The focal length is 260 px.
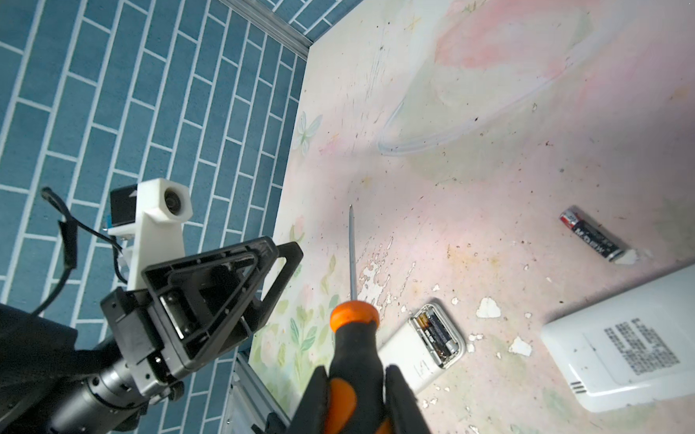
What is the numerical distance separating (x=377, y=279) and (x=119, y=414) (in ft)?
0.86

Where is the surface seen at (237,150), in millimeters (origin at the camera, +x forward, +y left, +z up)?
(623, 251, 142)

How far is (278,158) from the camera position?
68.8cm

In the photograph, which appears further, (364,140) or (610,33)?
(364,140)

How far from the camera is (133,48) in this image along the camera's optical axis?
505 millimetres

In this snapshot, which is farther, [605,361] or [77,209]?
[77,209]

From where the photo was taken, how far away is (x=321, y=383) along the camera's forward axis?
0.08 m

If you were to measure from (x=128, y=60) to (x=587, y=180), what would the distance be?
69.4 centimetres

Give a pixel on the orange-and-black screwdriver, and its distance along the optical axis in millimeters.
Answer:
(352, 339), 90 millimeters

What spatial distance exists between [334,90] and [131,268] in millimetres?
449

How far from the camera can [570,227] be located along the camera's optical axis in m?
0.20

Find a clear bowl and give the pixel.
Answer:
(480, 103)

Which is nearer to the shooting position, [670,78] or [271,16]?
[670,78]

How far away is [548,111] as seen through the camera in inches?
9.13

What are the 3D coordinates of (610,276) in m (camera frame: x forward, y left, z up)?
(0.179, -0.184, -0.039)

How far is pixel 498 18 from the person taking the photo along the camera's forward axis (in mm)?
289

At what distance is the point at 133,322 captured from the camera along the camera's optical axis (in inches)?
6.48

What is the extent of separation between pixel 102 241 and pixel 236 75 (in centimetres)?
41.1

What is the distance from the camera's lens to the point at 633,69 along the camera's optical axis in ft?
0.64
